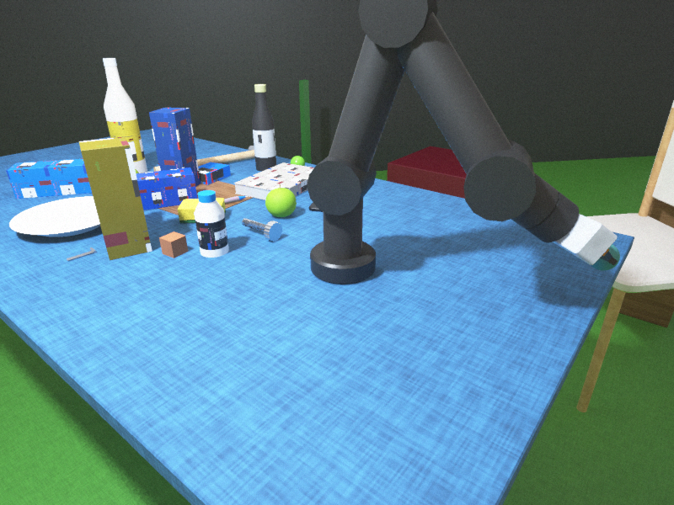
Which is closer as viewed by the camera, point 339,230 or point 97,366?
point 97,366

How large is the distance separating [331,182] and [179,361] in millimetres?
322

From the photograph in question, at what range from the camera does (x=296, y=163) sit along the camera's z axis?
127.9 cm

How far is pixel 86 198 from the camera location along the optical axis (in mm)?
1042

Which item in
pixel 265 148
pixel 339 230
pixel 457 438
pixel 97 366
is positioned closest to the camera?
pixel 457 438

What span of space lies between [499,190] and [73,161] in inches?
41.40

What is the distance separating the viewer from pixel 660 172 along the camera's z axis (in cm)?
149.3

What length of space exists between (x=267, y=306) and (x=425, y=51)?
410 millimetres

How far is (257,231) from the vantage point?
0.929 meters

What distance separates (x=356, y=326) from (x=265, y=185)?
1.870 feet

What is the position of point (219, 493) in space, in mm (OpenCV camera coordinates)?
(-106, 218, 411)

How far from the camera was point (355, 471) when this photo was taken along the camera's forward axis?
430mm

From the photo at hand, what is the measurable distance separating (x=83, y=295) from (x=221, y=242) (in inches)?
9.22

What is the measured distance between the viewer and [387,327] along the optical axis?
2.074 feet

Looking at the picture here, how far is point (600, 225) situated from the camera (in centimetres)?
55.2

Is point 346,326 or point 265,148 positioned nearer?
point 346,326

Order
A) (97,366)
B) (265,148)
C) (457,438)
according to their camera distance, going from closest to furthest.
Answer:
(457,438), (97,366), (265,148)

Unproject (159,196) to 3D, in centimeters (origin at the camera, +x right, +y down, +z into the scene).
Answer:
(-40.3, -12.7, 103.3)

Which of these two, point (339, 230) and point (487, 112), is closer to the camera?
point (487, 112)

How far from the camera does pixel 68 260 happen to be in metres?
0.814

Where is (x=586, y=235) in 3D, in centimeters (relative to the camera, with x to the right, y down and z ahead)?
(30.9, -2.1, 56.2)

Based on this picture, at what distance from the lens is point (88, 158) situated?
736mm

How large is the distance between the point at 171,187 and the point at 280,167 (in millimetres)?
308
